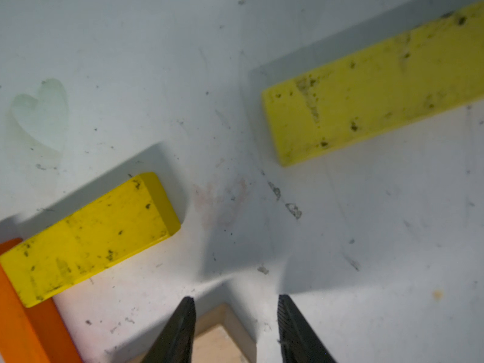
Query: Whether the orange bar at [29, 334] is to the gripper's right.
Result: nope
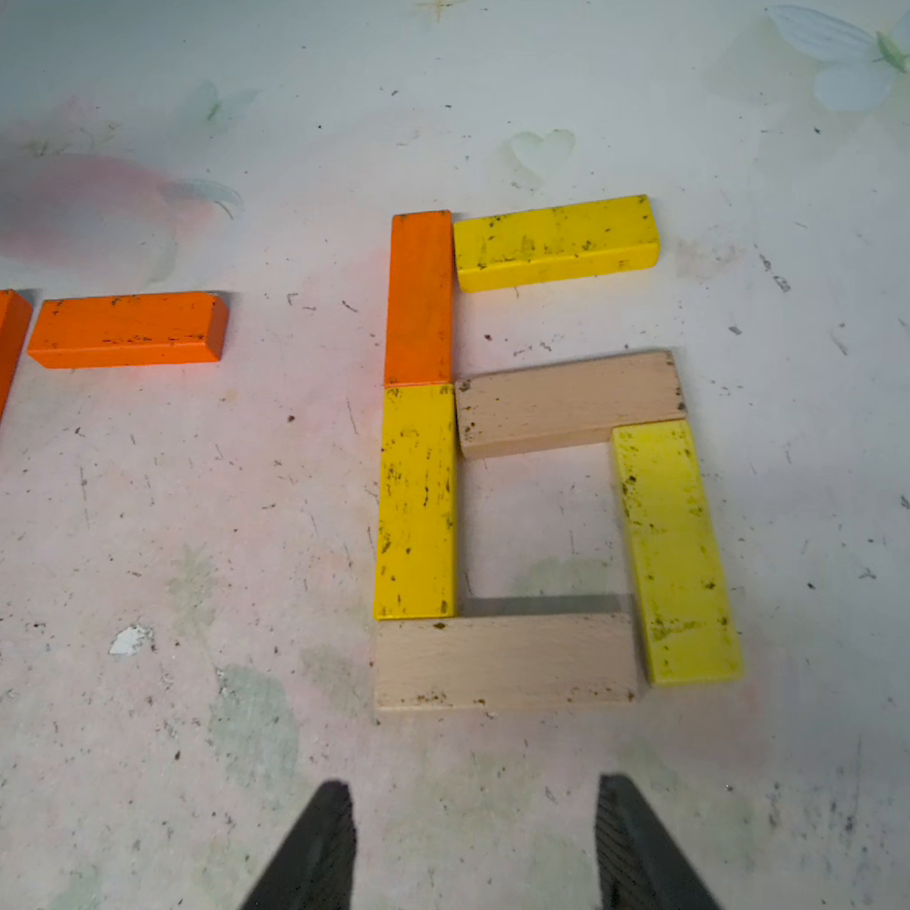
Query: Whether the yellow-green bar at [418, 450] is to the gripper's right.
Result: nope
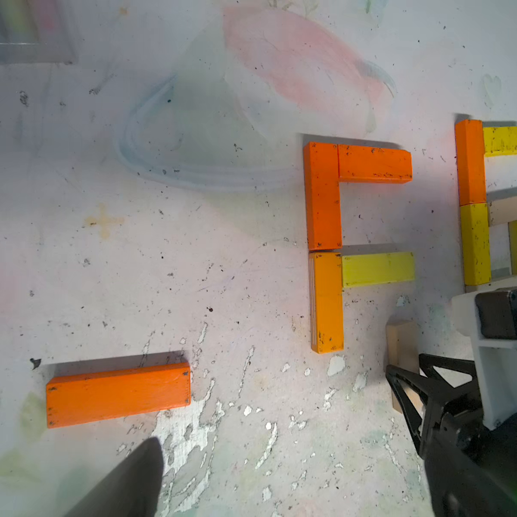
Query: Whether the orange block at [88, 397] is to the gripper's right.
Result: nope
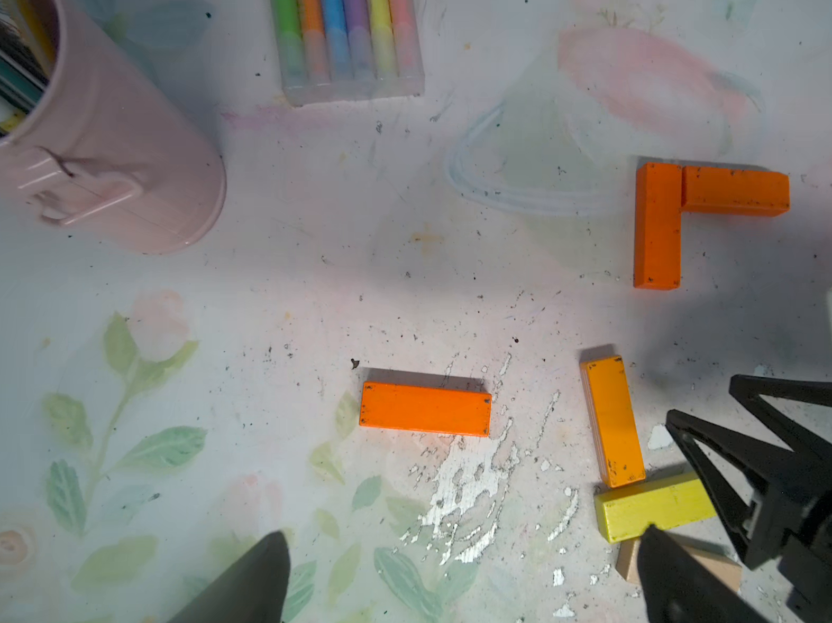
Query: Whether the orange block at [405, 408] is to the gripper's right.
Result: nope
